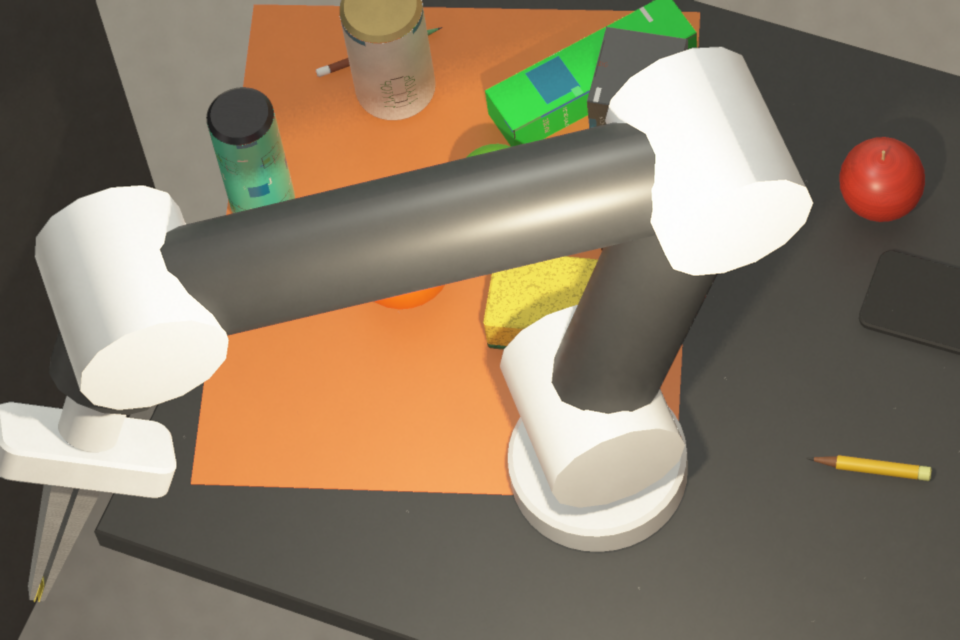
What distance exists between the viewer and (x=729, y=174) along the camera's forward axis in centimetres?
214.3

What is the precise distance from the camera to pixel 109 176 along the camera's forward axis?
10.966ft

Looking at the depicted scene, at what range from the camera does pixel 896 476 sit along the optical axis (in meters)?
2.516

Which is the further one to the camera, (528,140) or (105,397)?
(528,140)

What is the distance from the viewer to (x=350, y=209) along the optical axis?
7.210 ft

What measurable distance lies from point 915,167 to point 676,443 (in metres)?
0.337

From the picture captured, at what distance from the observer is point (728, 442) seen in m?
2.547

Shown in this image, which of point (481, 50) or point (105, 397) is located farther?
point (481, 50)

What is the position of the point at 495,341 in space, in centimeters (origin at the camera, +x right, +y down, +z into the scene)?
(1.2, 1.7, 258.9)

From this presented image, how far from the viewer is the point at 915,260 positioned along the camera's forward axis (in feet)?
8.535

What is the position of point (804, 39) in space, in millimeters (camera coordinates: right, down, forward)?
(266, -230, 2719)

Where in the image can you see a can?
(249, 149)

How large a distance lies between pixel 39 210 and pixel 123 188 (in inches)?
38.69

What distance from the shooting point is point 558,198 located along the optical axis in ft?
7.146

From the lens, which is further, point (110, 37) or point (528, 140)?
point (110, 37)

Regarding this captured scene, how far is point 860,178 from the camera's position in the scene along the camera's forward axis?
2.587m

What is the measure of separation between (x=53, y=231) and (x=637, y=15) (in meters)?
0.653

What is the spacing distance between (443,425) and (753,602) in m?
0.282
